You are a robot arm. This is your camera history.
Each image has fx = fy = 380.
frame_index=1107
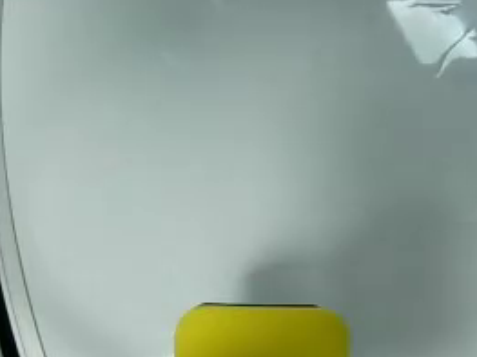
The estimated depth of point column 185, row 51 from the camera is 20.9 cm.
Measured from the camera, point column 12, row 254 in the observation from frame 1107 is 18.5 cm away.
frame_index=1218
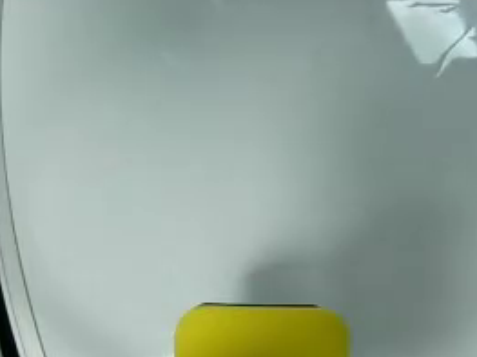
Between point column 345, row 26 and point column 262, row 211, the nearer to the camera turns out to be point column 262, row 211.
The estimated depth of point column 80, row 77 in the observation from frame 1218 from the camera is 21.2 cm.
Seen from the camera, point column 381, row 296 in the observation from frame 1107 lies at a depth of 16.2 cm.
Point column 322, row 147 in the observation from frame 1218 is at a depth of 18.5 cm.
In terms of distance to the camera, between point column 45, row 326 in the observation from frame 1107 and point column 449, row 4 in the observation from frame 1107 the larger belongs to point column 449, row 4 in the observation from frame 1107.
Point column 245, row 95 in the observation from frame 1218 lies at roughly 19.7 cm from the camera.
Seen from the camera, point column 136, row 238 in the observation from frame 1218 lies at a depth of 18.0 cm.
